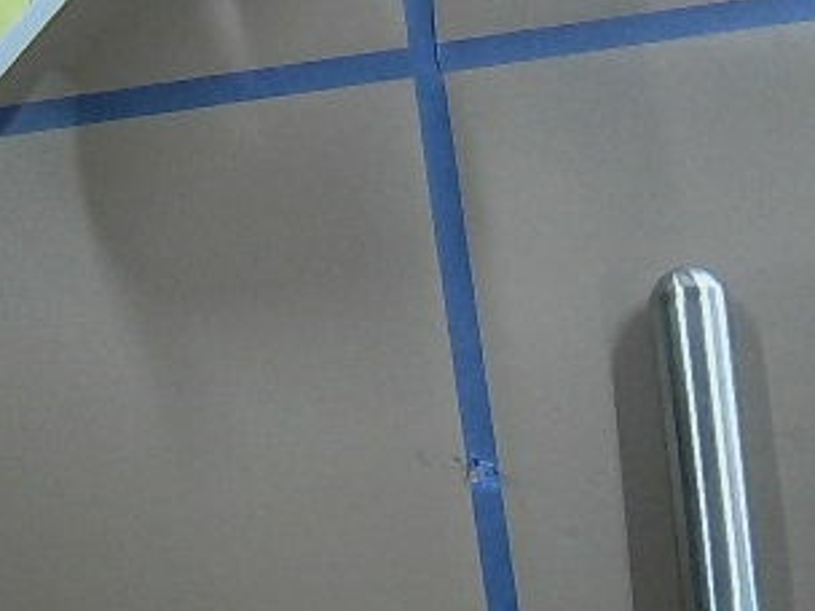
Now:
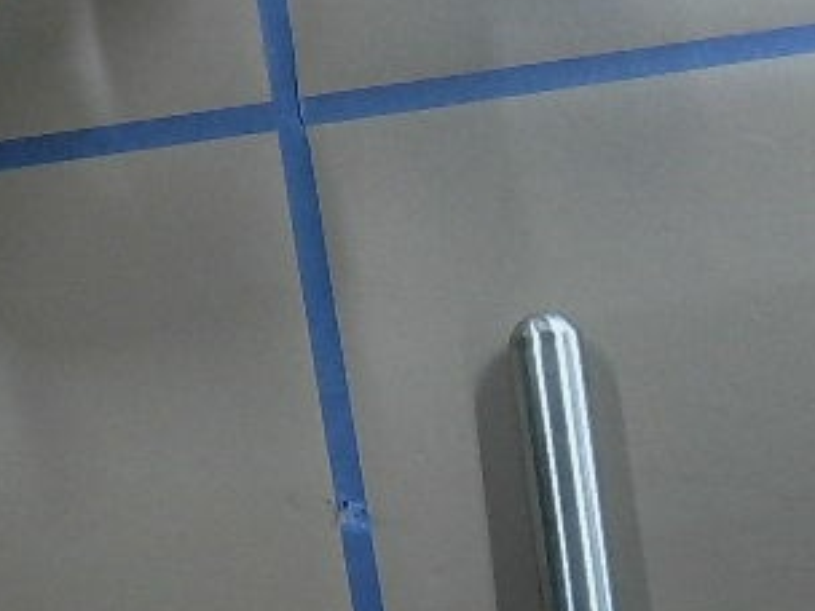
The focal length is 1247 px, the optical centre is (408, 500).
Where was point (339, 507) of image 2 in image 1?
[469, 466]
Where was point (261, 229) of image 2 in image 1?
[395, 178]
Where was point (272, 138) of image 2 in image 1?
[407, 84]
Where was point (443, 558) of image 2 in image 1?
[576, 520]
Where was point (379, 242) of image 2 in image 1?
[516, 193]
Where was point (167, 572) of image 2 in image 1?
[295, 528]
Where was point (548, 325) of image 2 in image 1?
[692, 280]
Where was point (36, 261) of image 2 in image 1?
[167, 210]
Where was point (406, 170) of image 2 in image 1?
[545, 118]
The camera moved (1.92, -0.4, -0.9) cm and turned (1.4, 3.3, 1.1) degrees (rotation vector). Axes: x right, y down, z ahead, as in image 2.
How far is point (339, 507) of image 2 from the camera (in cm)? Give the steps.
Same point in image 1: (469, 466)
Lens distortion: small
Without the rotation = (469, 466) rotated by (-1.4, -3.3, -1.1) degrees = (397, 496)
Shift in x = 397 - 339 = 58 px
Pixels from centre = 397 - 408 = -11 px
Depth = (focal length * move right - pixels from centre * move ahead) / shift = (1247 * 1.92 - (-11) * (-0.9)) / 58 = (2394.24 - 9.9) / 58 = 2384.34 / 58 = 41.1 cm
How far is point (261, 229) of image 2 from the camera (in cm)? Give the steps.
Same point in image 1: (395, 178)
Lens distortion: small
Without the rotation = (395, 178) rotated by (-1.4, -3.3, -1.1) degrees = (317, 211)
Shift in x = 317 - 261 = 56 px
Pixels from centre = 317 - 408 = -91 px
Depth = (focal length * move right - pixels from centre * move ahead) / shift = (1247 * 1.92 - (-91) * (-0.9)) / 56 = (2394.24 - 81.9) / 56 = 2312.34 / 56 = 41.3 cm
